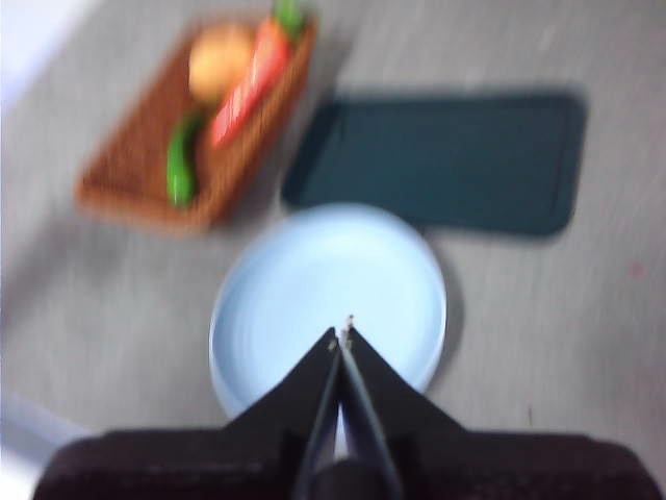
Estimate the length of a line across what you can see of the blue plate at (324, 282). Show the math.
Physical size ~ 20.2 cm
Edge pixels: (211, 321), (444, 289)
Apparent size = sqrt((444 - 211)**2 + (321 - 289)**2) = 235 px
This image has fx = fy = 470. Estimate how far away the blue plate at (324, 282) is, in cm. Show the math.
Depth = focal length * physical size / apparent size = 470 * 20.2 / 235 = 40.4 cm
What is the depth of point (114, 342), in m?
0.465
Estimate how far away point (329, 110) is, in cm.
51.9
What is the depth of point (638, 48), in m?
0.429
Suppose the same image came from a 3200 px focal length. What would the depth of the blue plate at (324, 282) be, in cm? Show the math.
Depth = focal length * physical size / apparent size = 3200 * 20.2 / 235 = 275.1 cm
